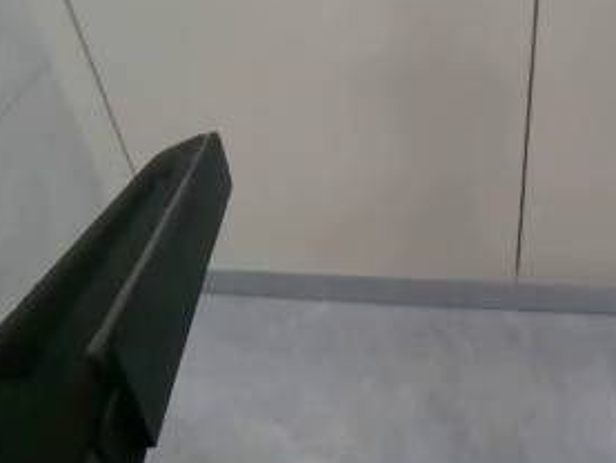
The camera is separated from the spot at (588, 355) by 0.819 m.
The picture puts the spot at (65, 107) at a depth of 0.695 m.
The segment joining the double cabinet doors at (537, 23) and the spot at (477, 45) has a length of 0.053 m.
